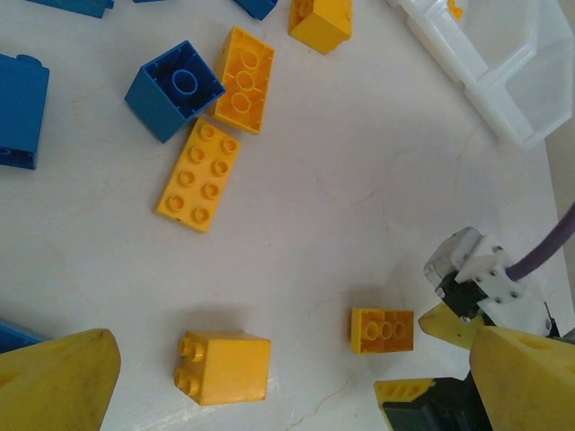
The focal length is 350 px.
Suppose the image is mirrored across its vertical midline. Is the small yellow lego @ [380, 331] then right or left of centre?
left

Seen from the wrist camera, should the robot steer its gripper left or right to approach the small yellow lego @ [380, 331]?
right

